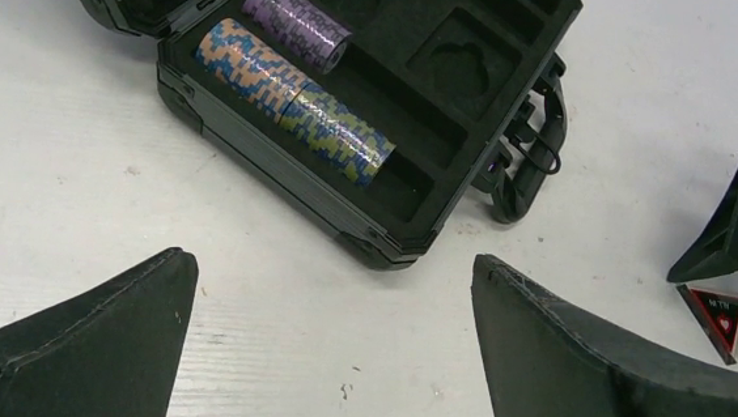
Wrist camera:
<question>In terms of distance from the camera, does the spot at pixel (631, 157) exceed the spot at pixel (37, 158)? (yes/no)</question>
<answer>Yes.</answer>
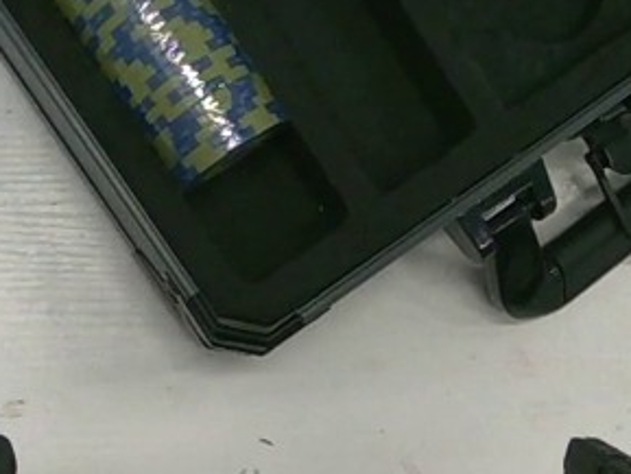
<question>In terms of distance from the camera, does the spot at pixel (241, 127) exceed the spot at pixel (533, 363)? (yes/no)</question>
<answer>No.</answer>
